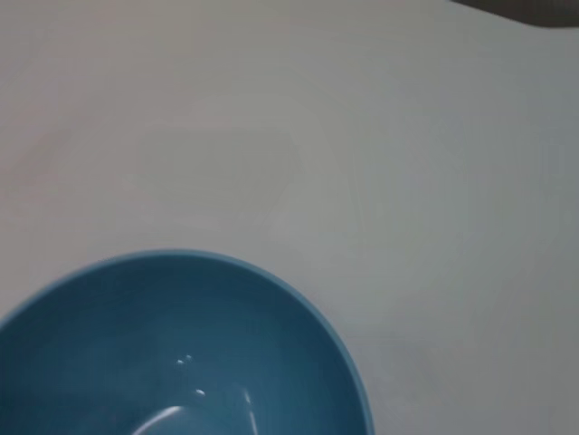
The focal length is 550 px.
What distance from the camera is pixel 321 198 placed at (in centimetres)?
34.0

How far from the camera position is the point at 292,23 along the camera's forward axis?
452mm

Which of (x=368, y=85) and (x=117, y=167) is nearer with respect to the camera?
(x=117, y=167)

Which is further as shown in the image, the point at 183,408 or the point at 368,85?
the point at 368,85

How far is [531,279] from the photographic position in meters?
0.313

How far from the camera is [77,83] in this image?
0.392 metres

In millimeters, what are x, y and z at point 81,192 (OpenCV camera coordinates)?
(-129, -16, 332)

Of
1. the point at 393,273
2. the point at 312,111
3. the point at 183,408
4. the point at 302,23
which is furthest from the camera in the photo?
the point at 302,23

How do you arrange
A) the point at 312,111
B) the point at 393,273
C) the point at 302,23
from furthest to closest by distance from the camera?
the point at 302,23
the point at 312,111
the point at 393,273

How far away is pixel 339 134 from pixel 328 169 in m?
0.034

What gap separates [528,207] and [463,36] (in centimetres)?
17.8

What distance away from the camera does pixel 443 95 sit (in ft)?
1.336

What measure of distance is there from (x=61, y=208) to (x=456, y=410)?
24.3cm

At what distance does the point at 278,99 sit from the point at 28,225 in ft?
0.603

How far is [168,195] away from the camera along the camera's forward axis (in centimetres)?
33.5

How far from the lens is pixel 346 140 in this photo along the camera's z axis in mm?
373

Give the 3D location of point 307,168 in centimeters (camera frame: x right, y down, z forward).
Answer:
(0.8, -3.3, 35.5)

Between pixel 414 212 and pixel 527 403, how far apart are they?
0.123 metres

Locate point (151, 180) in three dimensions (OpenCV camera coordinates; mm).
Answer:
(-89, -24, 341)

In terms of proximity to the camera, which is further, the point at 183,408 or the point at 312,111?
the point at 312,111

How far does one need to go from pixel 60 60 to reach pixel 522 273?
34.9 centimetres

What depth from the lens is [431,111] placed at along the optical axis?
1.296 ft

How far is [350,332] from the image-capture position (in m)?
0.287
